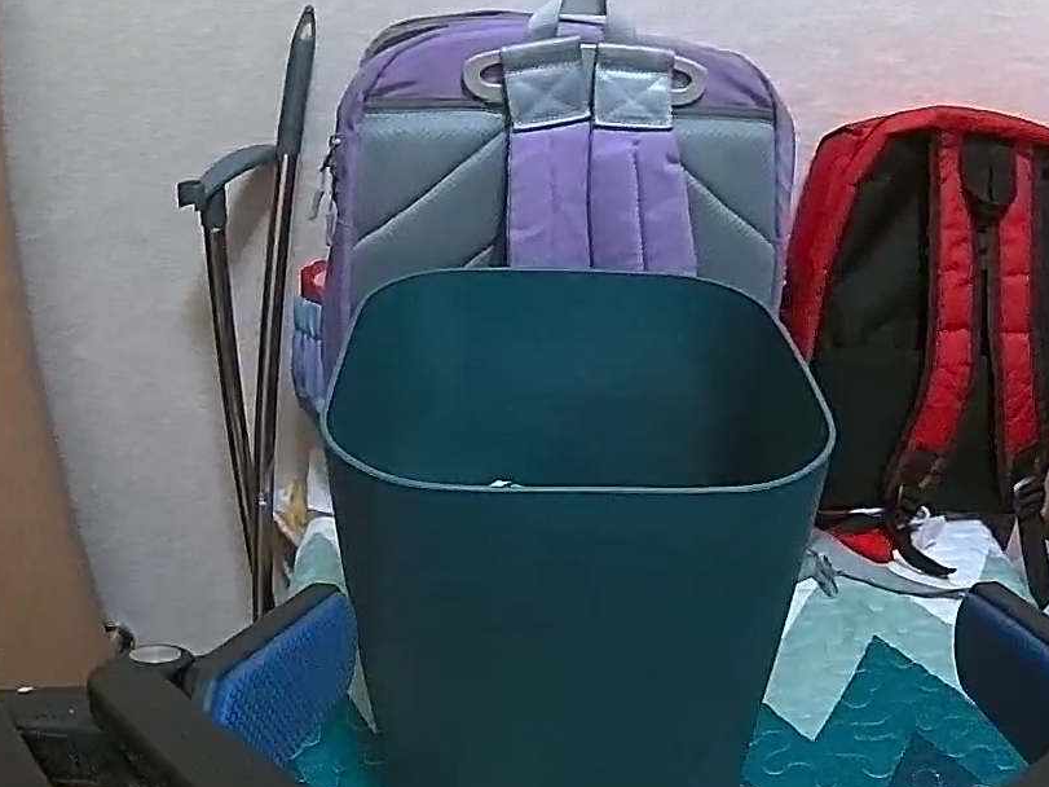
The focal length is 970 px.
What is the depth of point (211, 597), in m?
0.93
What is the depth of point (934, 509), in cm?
81.7
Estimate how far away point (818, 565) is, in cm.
76.8
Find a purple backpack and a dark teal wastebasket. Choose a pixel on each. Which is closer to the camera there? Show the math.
Purple backpack: at (565, 161), depth: about 59.0 cm
Dark teal wastebasket: at (574, 562), depth: about 37.4 cm
Comparison: 37.4 < 59.0
Answer: dark teal wastebasket
